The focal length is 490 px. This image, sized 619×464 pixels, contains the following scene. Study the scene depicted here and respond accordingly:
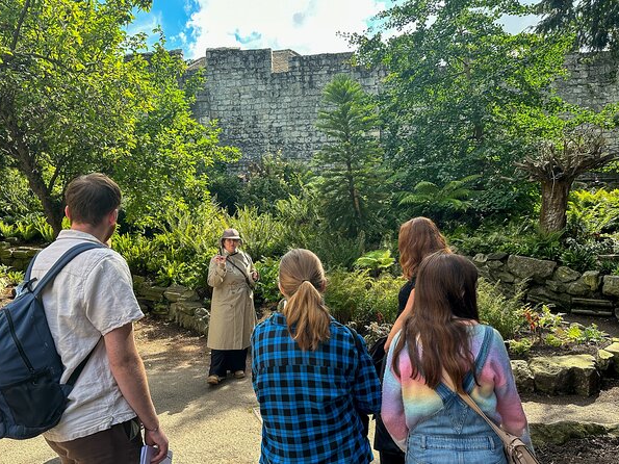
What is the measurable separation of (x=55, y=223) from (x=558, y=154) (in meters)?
8.25

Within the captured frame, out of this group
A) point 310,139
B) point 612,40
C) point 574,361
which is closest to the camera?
point 574,361

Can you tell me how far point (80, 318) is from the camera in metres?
1.85

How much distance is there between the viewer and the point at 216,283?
544 cm

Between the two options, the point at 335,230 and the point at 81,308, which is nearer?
the point at 81,308

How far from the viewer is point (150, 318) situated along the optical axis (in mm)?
9095

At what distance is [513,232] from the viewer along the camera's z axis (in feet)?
29.1

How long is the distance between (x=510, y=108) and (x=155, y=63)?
303 inches

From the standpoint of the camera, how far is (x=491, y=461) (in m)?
1.81

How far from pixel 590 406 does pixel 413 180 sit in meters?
7.24

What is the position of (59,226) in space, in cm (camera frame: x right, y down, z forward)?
(-396, -9, 769)

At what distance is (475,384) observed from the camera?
181 cm

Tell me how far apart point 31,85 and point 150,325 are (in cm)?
436

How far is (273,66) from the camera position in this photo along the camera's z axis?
57.8ft

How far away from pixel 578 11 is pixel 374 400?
876 cm

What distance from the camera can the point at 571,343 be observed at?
553 centimetres

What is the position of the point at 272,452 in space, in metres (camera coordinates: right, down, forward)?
(-0.17, 0.98, 2.19)

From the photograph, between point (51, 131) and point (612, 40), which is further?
point (612, 40)

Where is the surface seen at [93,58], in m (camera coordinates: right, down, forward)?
(-3.27, -2.62, 7.35)

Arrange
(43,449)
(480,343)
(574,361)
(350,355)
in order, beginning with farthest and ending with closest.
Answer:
(574,361) → (43,449) → (350,355) → (480,343)

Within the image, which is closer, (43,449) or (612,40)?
(43,449)

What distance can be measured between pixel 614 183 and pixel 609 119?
155 cm

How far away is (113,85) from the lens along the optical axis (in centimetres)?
698
